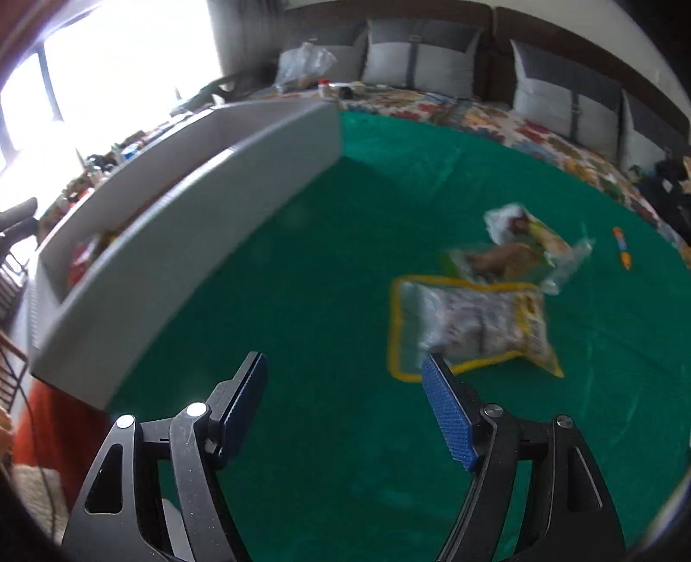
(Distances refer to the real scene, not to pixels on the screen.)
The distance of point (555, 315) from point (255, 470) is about 291 millimetres.
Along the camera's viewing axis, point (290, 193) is 332 millimetres out.
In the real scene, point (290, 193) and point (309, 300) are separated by 172 millimetres, point to point.
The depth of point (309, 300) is 235 millimetres.
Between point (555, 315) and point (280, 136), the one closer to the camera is point (555, 315).
